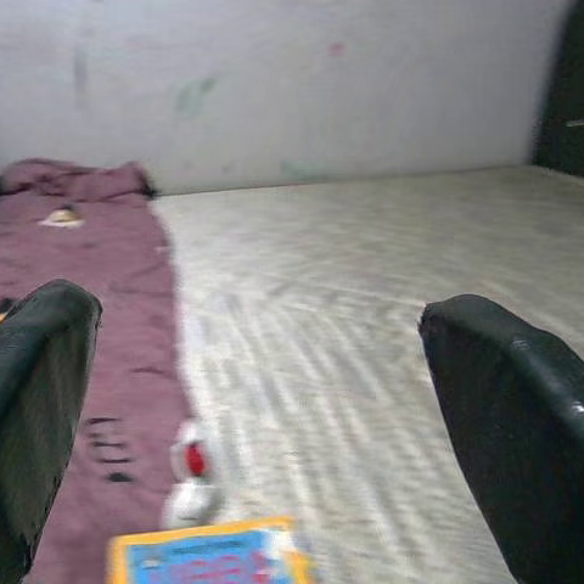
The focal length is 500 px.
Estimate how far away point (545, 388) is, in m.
0.07
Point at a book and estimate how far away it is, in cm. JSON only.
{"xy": [257, 550], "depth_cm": 42.9}
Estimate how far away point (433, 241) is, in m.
1.09
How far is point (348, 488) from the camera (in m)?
0.50
